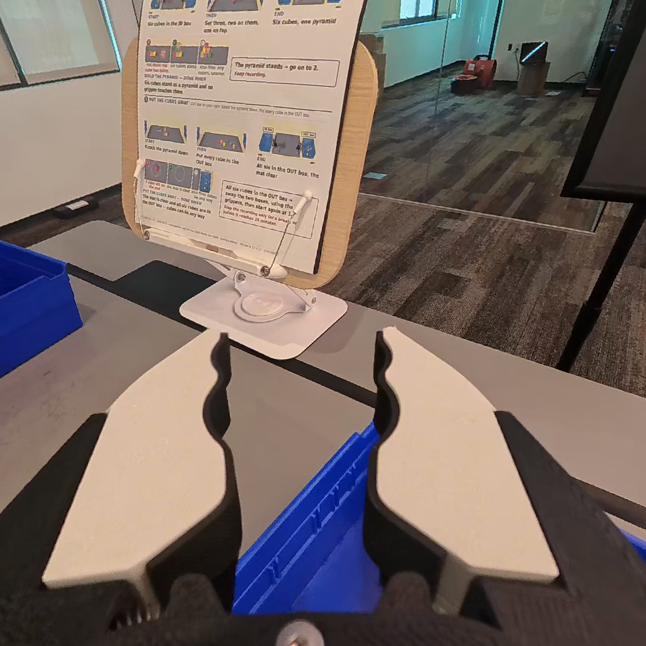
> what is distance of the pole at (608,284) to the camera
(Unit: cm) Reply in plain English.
The camera sees the pole at (608,284) at a depth of 81.1 cm.
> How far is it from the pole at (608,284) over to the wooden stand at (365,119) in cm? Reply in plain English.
Measured in 3D, the distance from the pole at (608,284) to the wooden stand at (365,119) is 64.7 cm.
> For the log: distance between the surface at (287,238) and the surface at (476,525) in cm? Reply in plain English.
The estimated distance from the surface at (476,525) to the surface at (287,238) is 41.3 cm.
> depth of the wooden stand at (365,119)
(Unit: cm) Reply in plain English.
The distance between the lens and the wooden stand at (365,119) is 40.1 cm.
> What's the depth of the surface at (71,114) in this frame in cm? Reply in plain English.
From the look of it, the surface at (71,114) is 292.2 cm from the camera.
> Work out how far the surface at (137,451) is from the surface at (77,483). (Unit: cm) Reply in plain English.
The distance from the surface at (137,451) to the surface at (77,483) is 1.1 cm.
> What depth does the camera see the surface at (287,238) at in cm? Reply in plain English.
From the look of it, the surface at (287,238) is 45.7 cm from the camera.
